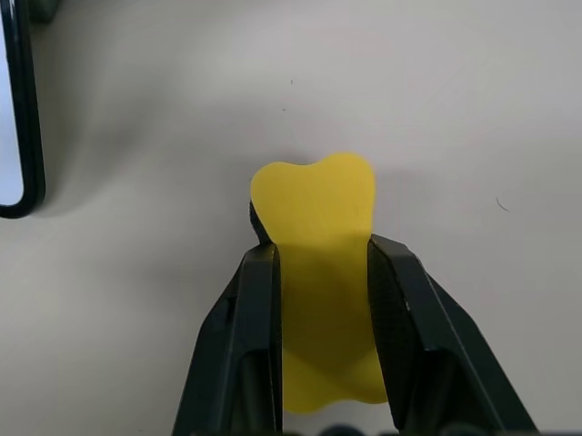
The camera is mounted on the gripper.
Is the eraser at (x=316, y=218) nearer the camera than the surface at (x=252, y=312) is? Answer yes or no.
No
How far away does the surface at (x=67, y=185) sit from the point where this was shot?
11.0 cm
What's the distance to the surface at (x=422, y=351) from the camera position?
6.1 cm
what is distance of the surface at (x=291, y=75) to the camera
11.8 cm
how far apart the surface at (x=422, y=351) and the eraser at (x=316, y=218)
4.2 cm
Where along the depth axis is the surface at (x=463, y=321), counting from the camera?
6.5 cm
